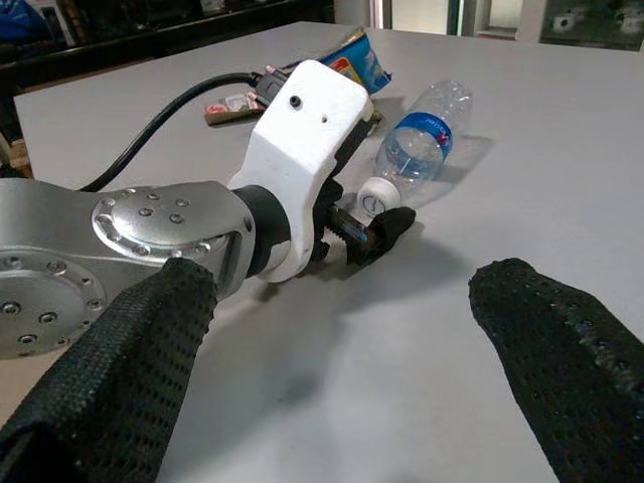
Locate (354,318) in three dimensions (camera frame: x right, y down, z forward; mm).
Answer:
(18, 47, 238)

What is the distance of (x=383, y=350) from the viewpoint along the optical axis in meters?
0.219

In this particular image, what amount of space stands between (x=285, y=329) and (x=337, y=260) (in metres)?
0.065

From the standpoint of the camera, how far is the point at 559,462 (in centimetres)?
7.0

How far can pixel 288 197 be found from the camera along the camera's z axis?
0.221 metres

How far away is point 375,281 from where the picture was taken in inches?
10.20

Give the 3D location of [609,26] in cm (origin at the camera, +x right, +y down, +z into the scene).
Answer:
(65.7, -49.1, 93.9)

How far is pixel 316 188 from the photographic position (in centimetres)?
21.5

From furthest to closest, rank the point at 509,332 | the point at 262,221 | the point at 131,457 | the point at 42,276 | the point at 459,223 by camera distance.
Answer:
the point at 459,223 → the point at 262,221 → the point at 42,276 → the point at 509,332 → the point at 131,457

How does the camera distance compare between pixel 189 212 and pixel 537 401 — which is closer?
pixel 537 401

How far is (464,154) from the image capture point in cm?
37.7

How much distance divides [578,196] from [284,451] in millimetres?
269

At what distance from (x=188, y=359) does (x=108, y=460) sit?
26 mm

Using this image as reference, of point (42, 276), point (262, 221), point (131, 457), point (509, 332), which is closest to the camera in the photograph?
point (131, 457)

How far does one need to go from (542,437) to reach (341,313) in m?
0.171

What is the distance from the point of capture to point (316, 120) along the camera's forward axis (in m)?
0.206

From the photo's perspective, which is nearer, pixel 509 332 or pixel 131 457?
pixel 131 457

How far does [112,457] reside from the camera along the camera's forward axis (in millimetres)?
60

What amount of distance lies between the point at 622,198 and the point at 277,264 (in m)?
0.253

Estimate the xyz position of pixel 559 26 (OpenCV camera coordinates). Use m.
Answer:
(0.566, -0.511, 0.975)

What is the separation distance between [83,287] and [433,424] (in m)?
0.158

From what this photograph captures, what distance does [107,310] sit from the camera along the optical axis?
0.073 m

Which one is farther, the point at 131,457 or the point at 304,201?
the point at 304,201
